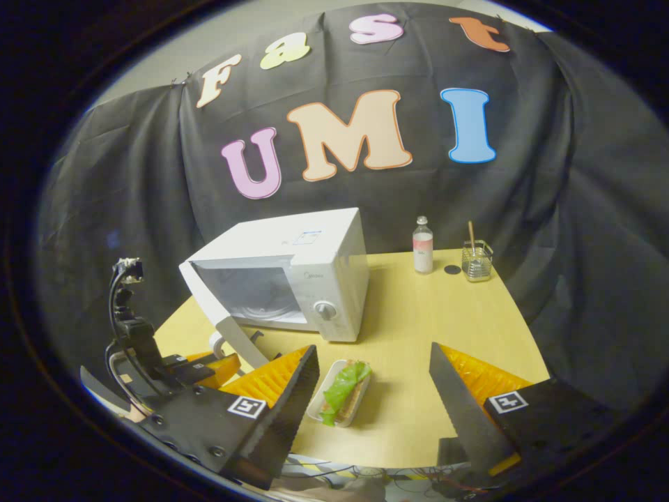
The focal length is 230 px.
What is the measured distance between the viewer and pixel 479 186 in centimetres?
58.9

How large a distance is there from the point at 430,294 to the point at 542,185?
0.609m

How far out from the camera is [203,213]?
98.3cm

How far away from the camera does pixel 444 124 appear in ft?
1.685

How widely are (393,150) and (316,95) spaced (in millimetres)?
344

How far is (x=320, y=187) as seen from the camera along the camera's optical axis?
0.757 metres

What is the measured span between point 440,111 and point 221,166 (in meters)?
0.864

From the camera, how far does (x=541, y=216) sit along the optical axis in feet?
1.813

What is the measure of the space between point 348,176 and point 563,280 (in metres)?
0.978

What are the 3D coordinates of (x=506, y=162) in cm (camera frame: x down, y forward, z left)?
(-33.6, 50.3, -53.1)

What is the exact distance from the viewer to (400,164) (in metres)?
0.633

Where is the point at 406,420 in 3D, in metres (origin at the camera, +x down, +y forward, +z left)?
(0.332, 0.263, -0.107)

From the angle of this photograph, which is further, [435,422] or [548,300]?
[548,300]

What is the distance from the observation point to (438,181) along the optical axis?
62.9cm

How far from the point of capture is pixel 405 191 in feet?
2.235

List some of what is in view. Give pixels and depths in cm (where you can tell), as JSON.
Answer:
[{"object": "handle", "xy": [217, 343]}, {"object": "microwave", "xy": [316, 265], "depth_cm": 38.4}, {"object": "small white tray", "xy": [326, 383]}, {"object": "glass holder", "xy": [478, 261]}, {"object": "small bottle", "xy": [423, 245], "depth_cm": 62.5}]

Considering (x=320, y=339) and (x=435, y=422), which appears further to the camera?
(x=320, y=339)
